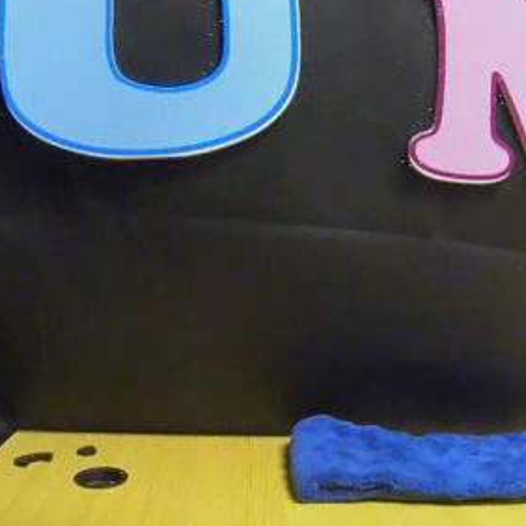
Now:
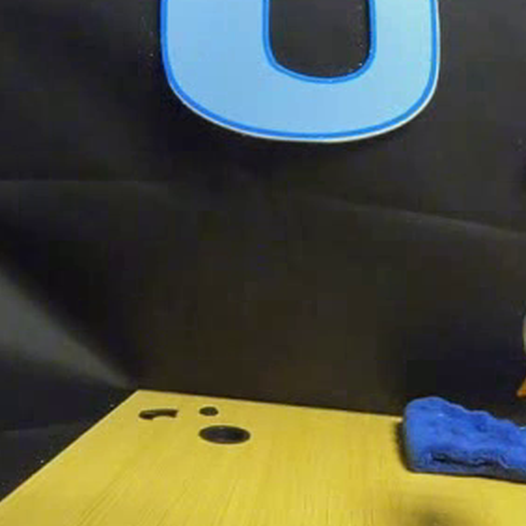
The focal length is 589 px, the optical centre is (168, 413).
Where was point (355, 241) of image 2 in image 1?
[220, 260]
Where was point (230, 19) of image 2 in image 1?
[72, 31]
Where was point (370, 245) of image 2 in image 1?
[236, 262]
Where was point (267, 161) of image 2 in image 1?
[121, 182]
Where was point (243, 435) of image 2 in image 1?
[121, 476]
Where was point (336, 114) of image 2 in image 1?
[189, 125]
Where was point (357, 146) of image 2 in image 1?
[214, 158]
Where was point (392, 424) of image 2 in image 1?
[280, 448]
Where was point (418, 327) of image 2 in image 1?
[297, 344]
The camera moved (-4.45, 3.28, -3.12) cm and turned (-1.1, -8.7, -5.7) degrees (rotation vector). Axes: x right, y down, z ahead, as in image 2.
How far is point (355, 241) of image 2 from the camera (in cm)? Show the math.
Match in image 1: (220, 260)
Lens distortion: too large to triangulate
Estimated depth ≈ 58.2 cm
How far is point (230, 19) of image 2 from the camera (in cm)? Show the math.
Match in image 1: (72, 31)
Lens distortion: too large to triangulate
Estimated depth ≈ 47.9 cm
